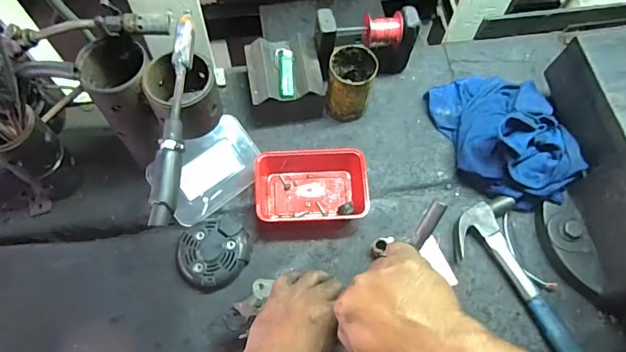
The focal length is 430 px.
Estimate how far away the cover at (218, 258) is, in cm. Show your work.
Edges: (213, 216), (213, 291)
True size parallel to the image plane ≈ 11.9 cm
Apparent size = 291 - 216 = 75 px
Distance from the camera = focal length * true size / apparent size = 430 * 11.9 / 75 = 68.2 cm
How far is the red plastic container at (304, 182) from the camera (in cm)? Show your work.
Edges: (253, 188), (368, 184)
True size parallel to the image plane ≈ 18.6 cm
Apparent size = sqrt((368 - 253)^2 + (188 - 184)^2) = 115 px
Distance from the camera = focal length * true size / apparent size = 430 * 18.6 / 115 = 69.5 cm
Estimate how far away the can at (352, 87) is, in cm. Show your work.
Edges: (353, 44), (348, 122)
True size parallel to the image plane ≈ 13.4 cm
Apparent size = sqrt((353 - 348)^2 + (122 - 44)^2) = 78 px
Distance from the camera = focal length * true size / apparent size = 430 * 13.4 / 78 = 73.9 cm
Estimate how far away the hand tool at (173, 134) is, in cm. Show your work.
Edges: (184, 15), (160, 227)
True size parallel to the image plane ≈ 25.0 cm
Apparent size = sqrt((184 - 160)^2 + (227 - 15)^2) = 213 px
Distance from the camera = focal length * true size / apparent size = 430 * 25.0 / 213 = 50.5 cm
